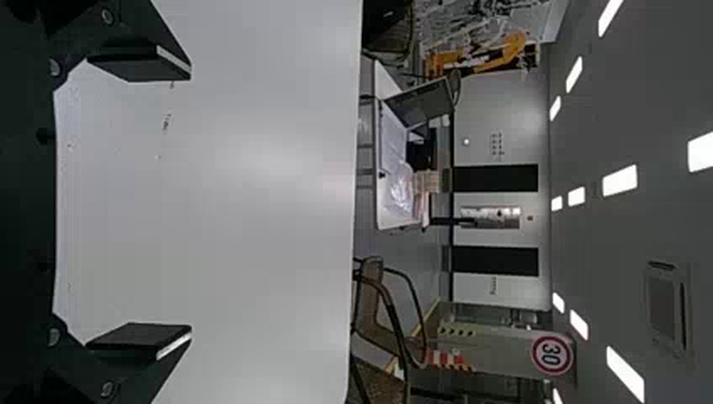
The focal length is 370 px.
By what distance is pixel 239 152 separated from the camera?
15.97 inches

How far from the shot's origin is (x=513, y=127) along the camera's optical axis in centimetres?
859.3

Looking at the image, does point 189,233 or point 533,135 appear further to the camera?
point 533,135

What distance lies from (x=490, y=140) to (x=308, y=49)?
890.5 cm

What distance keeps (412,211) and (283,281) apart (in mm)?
1369

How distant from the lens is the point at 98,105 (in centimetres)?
25.9

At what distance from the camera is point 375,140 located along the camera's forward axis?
1.249 meters

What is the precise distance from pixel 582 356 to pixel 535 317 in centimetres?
255.8

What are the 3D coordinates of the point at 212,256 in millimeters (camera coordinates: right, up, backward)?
(-149, -56, -364)

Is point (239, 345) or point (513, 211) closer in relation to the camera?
point (239, 345)

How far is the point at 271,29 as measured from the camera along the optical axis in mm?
464

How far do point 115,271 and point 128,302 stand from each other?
1.08 inches

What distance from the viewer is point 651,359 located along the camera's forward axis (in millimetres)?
3798

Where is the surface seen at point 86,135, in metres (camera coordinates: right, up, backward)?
(-0.191, 0.045, -0.251)

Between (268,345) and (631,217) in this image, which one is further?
(631,217)

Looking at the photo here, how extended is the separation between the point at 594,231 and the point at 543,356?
2.472 metres

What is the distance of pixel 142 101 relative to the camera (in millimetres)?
293

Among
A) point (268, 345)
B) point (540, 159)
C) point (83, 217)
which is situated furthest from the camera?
point (540, 159)

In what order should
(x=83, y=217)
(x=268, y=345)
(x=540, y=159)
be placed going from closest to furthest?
(x=83, y=217) < (x=268, y=345) < (x=540, y=159)

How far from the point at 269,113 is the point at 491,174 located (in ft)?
29.629

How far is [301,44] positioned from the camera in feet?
1.766

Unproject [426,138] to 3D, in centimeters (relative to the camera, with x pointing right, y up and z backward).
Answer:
(29.5, 28.3, -168.5)

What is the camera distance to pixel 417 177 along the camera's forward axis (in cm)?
174.9
